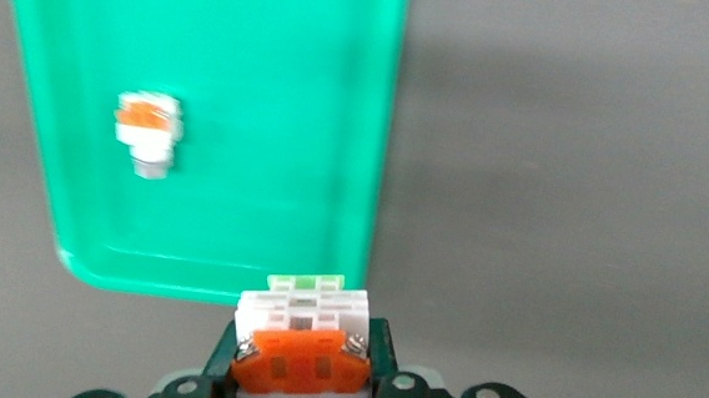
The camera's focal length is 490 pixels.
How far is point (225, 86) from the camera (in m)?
0.375
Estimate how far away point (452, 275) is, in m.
0.442
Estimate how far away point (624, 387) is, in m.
0.492
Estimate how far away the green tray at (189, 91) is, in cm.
36.2
